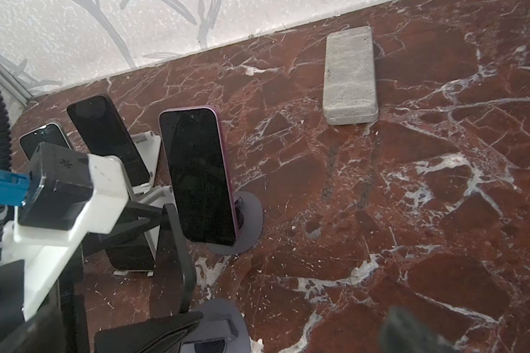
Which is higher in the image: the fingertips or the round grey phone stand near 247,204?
In the image, the round grey phone stand near 247,204 appears higher than the fingertips.
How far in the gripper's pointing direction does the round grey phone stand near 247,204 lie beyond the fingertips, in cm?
Around 28.0 centimetres to go.
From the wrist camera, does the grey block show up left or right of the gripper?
My answer: right.
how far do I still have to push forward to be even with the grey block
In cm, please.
About 35.9 centimetres, forward only.
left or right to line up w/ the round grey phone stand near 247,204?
The answer is right.
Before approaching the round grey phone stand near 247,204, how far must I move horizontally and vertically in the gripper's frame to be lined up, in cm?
Shift 3.4 centimetres right and 17.6 centimetres down.
